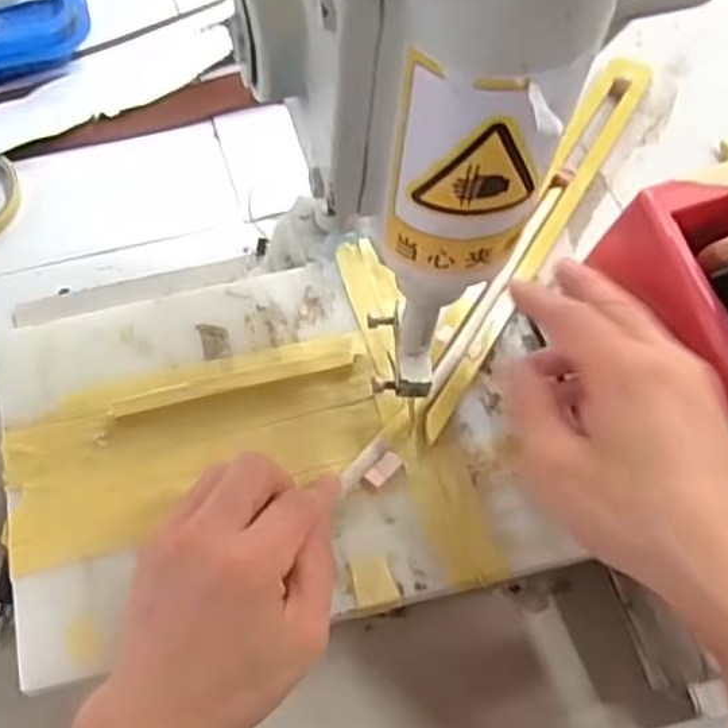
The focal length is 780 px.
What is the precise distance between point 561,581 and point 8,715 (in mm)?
306

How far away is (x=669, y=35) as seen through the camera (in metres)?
0.573

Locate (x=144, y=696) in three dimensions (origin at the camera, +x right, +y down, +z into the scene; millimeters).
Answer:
(-89, 135, 305)

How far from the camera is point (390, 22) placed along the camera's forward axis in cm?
21.1

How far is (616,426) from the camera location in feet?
1.013

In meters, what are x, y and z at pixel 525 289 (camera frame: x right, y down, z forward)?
(0.072, -0.034, 0.367)

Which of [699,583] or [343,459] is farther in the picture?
[343,459]

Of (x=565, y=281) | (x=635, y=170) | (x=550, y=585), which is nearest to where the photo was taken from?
(x=565, y=281)

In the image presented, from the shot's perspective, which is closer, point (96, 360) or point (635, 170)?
point (96, 360)

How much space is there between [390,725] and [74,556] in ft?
0.600

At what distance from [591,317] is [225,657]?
0.203m

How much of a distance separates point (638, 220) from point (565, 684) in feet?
0.781

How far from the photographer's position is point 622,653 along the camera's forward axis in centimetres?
43.0

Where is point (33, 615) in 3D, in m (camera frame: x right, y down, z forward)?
(-0.159, 0.121, 0.354)

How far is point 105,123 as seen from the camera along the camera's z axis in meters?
0.575

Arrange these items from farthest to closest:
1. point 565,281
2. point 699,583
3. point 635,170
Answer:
point 635,170
point 565,281
point 699,583

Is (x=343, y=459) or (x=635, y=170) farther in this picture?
(x=635, y=170)

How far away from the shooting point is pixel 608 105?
0.529 meters

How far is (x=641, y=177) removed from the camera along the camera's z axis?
51.8cm

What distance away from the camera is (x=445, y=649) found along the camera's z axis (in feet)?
1.391

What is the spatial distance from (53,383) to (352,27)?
0.281m

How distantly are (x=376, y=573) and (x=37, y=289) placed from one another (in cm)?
30.4

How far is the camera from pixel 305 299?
0.450 meters
